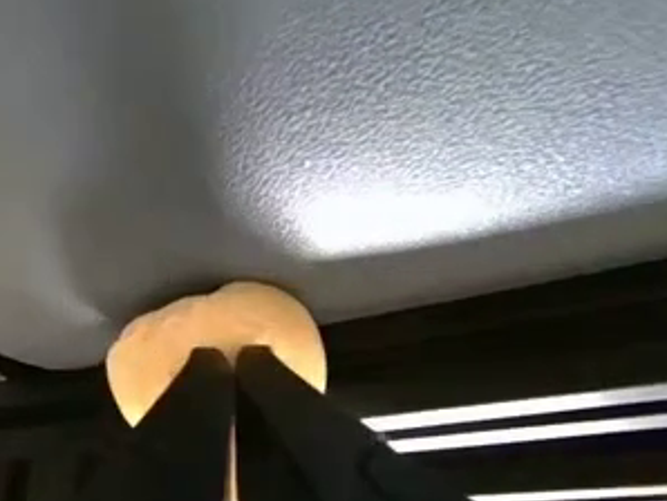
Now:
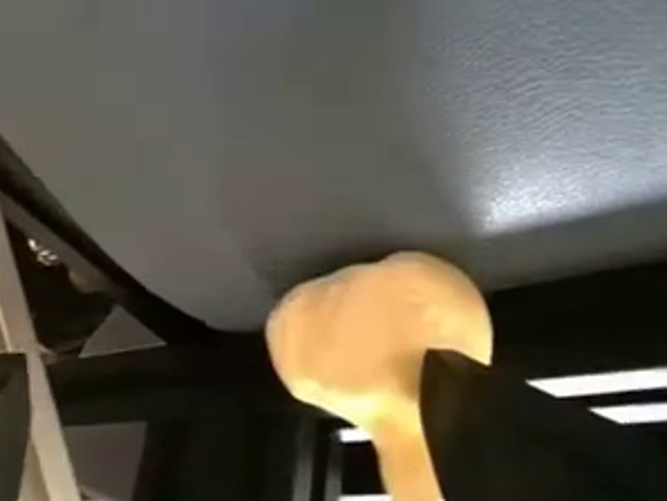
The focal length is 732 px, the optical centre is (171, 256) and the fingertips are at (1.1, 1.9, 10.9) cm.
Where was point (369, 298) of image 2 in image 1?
[201, 327]
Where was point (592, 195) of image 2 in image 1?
[421, 227]
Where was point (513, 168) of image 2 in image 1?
[337, 201]
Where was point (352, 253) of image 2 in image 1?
[183, 285]
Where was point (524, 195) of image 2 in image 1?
[350, 228]
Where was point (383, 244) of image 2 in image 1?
[218, 277]
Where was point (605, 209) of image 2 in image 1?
[435, 240]
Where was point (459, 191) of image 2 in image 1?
[284, 224]
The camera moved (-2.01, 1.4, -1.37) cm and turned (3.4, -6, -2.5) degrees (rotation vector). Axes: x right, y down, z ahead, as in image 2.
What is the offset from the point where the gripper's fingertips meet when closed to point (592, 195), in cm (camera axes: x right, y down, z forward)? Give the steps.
Same point in image 1: (421, 227)
Lens distortion: small
Corrected for the turn = (421, 227) rotated by (-3.4, 6, 2.5) degrees = (510, 283)
Disparity in y = 283 - 195 = 88 px
Pixels from centre = 283 - 256 = 27 px
Depth = (focal length × move down - pixels from centre × move ahead) / disparity = (732 × 1.4 - 27 × (-1.37)) / 88 = (1024.8 - (-36.99)) / 88 = 1061.79 / 88 = 12.1 cm
Right of the camera = (x - centre x) × depth / focal length = (592 - 171) × 12.1 / 732 = 7.0 cm
Down from the camera = (y - centre y) × depth / focal length = (195 - 256) × 12.1 / 732 = -1.0 cm
From the fingertips = (right, down, depth) - fingertips = (7.0, -1.0, 12.1) - (1.1, 1.9, 10.9) = (5.9, -2.9, 1.2) cm
Between the fingers? no
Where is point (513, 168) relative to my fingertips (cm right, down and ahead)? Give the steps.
Same point in image 1: (337, 201)
Lens distortion: small
Corrected for the turn = (337, 201) rotated by (-3.4, 6, 2.5) degrees = (421, 253)
Disparity in x = 421 - 513 = -92 px
Pixels from centre = 421 - 171 = 250 px
Depth = (focal length × move right - pixels from centre × move ahead) / disparity = (732 × (-2.01) - 250 × (-1.37)) / (-92) = (-1471.32 - (-342.5)) / (-92) = -1128.82 / (-92) = 12.3 cm
Right of the camera = (x - centre x) × depth / focal length = (513 - 171) × 12.3 / 732 = 5.7 cm
Down from the camera = (y - centre y) × depth / focal length = (168 - 256) × 12.3 / 732 = -1.5 cm
From the fingertips = (right, down, depth) - fingertips = (5.7, -1.5, 12.3) - (1.1, 1.9, 10.9) = (4.6, -3.4, 1.4) cm
Between the fingers? no
